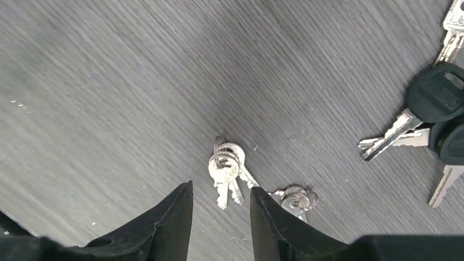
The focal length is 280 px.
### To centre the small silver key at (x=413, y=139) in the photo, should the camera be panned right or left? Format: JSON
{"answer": "right"}

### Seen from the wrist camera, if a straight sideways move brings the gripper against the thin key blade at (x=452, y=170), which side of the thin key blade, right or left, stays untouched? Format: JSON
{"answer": "right"}

